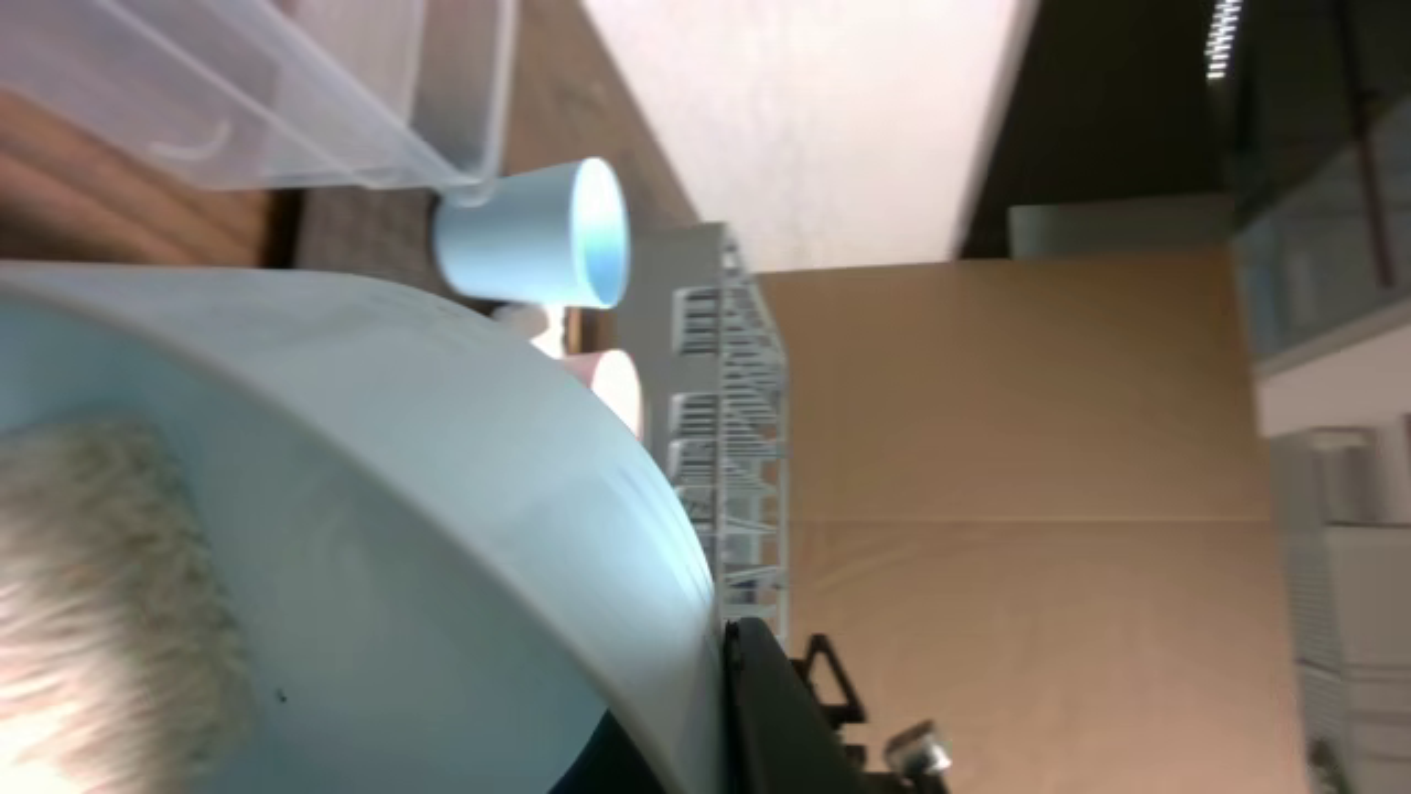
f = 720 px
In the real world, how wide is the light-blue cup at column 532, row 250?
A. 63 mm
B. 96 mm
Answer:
A
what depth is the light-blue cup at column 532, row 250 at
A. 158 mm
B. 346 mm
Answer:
B
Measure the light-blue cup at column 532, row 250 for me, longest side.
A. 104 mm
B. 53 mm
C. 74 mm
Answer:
A
